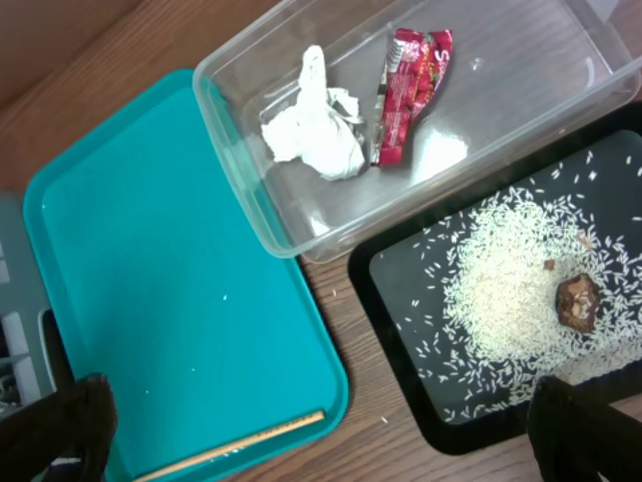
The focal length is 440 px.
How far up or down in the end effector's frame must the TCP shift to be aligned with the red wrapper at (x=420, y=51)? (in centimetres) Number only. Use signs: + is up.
6.3
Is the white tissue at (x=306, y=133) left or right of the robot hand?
left
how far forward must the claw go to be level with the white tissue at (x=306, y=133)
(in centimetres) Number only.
32.6
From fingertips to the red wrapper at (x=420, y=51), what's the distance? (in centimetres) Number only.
35.8
